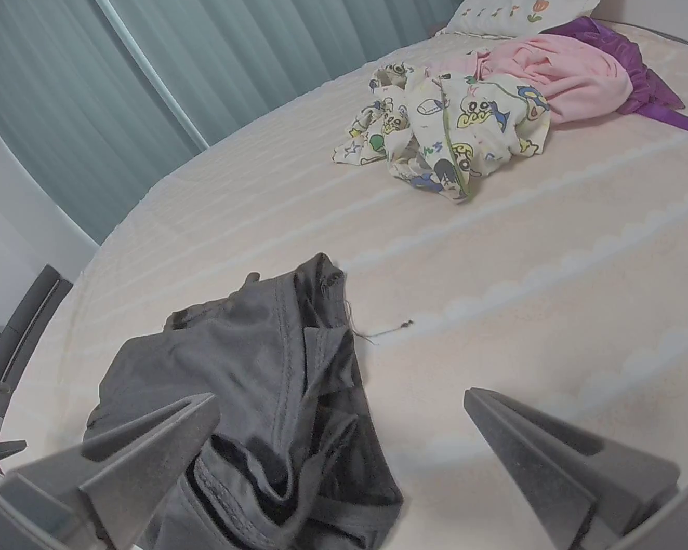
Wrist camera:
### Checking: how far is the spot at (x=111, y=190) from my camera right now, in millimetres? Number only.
1534

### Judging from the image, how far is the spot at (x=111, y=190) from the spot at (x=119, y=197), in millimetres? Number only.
85

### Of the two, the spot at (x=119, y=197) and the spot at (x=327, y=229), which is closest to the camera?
spot at (x=327, y=229)

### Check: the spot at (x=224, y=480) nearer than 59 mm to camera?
No

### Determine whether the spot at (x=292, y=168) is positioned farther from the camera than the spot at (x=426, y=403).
Yes

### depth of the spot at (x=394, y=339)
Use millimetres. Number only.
174

